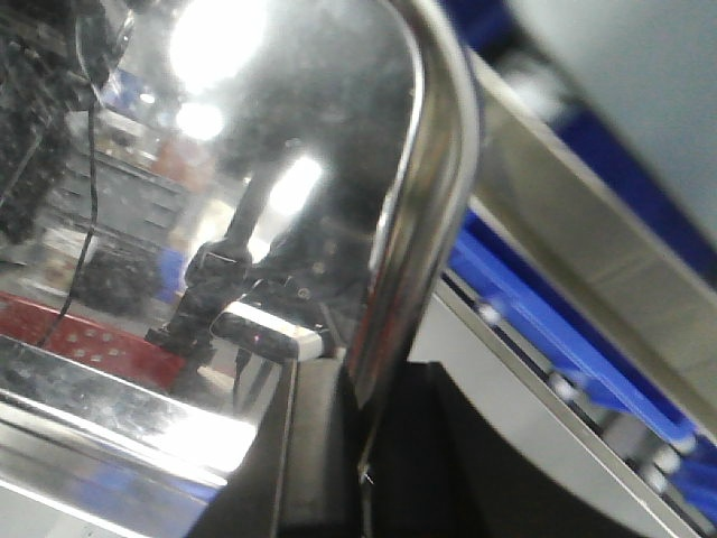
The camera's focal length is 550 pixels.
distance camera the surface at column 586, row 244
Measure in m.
about 0.239 m
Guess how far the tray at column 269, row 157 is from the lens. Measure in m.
about 0.158 m
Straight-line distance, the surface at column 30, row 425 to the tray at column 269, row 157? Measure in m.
about 0.142 m
